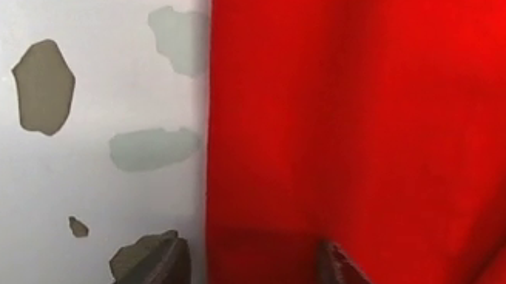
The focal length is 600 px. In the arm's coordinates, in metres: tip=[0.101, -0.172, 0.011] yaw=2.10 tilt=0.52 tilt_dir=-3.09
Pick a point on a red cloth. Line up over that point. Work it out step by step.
Red cloth: at (491, 3)
Going straight down, the gripper lands at: (248, 250)
Gap right in the image: about 0.061 m
Gap up in the image: about 0.058 m
Image right, in the arm's axes = (cos(yaw), sin(yaw)) = (cos(2.10), sin(2.10)) = (-0.505, 0.863)
Image up, in the arm's axes = (-sin(yaw), cos(yaw)) = (-0.863, -0.505)
Move = gap right * image right + gap up * image up = 0.061 * (-0.505, 0.863) + 0.058 * (-0.863, -0.505) = (-0.081, 0.023) m
New position = tip + move = (0.101, -0.172) + (-0.081, 0.023) = (0.020, -0.149) m
Distance to move = sqrt((-0.081)^2 + 0.023^2) = 0.084 m
Lined up to begin with (within 0.02 m)? 0.084 >= 0.02, so no
